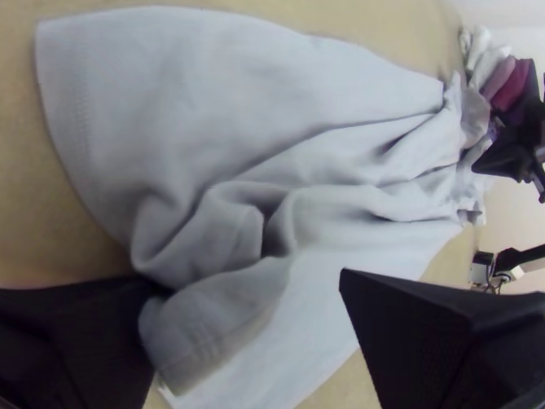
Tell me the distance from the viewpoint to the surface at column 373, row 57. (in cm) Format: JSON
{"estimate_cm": 16.1}
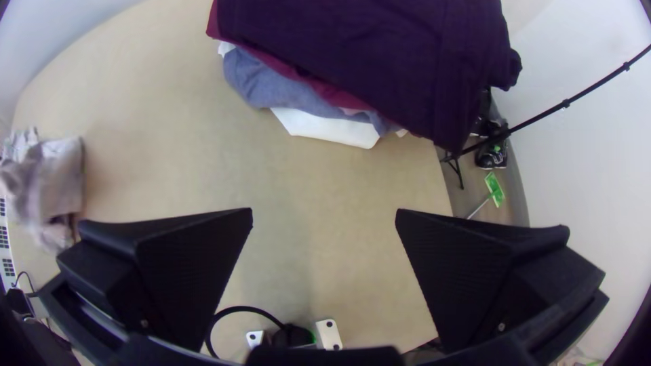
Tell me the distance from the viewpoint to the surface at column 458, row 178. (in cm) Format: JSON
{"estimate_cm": 133.7}
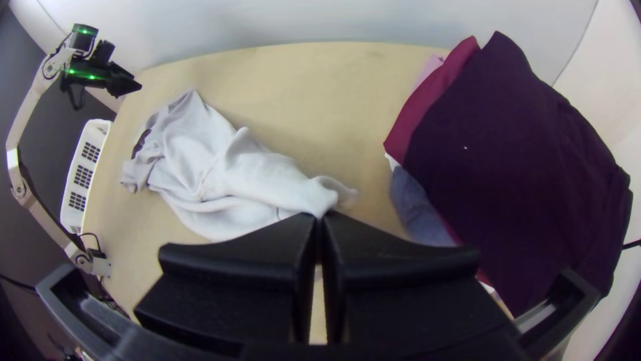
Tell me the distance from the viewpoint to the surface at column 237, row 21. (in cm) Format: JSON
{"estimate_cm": 49.0}
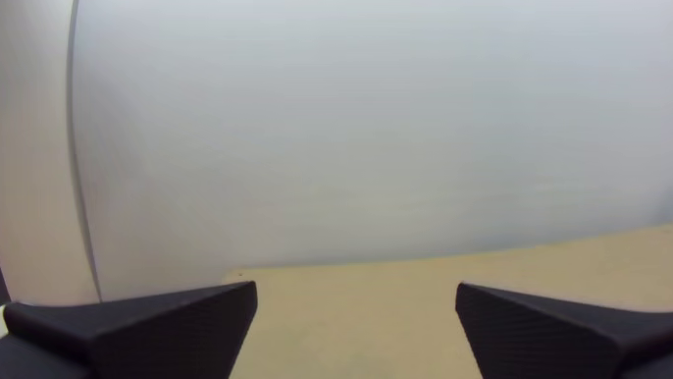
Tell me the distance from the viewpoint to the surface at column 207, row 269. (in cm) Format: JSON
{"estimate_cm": 60.7}
